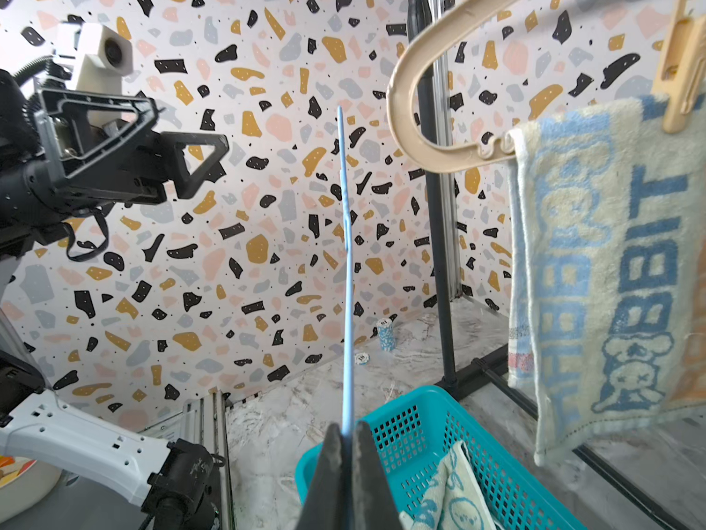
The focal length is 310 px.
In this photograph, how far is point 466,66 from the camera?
725 mm

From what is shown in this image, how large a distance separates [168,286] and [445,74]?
0.807 meters

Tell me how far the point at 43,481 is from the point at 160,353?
0.913ft

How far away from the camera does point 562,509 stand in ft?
1.170

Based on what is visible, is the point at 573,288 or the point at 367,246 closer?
the point at 573,288

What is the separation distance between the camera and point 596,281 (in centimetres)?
28.4

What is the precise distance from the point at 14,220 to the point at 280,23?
58.7 cm

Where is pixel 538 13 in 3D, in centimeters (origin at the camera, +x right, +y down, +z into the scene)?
(33.2, -42.1, 56.0)

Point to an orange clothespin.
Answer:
[683, 72]

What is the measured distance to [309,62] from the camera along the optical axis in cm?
68.9

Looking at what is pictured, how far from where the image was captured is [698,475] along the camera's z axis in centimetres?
45.5

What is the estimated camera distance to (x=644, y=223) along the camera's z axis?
26.1 cm

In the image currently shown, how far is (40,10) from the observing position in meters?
0.503

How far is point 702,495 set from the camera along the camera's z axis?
434 millimetres

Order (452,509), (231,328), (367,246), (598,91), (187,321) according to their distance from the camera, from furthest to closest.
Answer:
(367,246) > (231,328) > (187,321) > (598,91) > (452,509)

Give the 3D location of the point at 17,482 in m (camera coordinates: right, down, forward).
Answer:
(-0.613, 0.370, 0.571)

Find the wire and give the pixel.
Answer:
[349,317]

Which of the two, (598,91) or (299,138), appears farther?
(299,138)

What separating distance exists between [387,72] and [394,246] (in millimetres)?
410

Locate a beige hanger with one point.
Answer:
(421,139)
